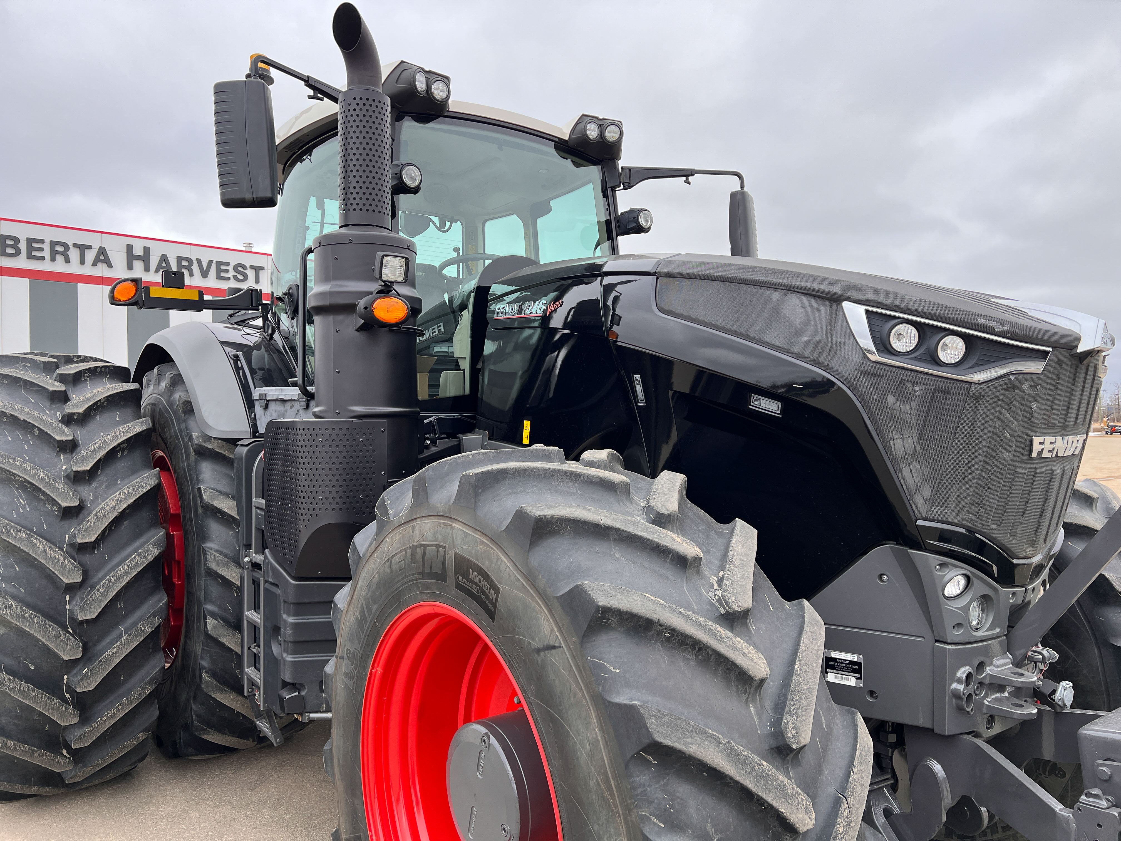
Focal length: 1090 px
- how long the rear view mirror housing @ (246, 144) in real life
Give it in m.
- 0.50m
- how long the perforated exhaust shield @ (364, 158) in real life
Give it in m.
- 0.52m
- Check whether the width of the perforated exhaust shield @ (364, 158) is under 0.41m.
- yes
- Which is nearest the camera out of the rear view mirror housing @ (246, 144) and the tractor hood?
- the tractor hood
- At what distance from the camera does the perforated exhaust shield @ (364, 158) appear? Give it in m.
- 4.19m
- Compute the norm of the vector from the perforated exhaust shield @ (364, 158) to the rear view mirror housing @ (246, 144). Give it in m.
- 0.47m
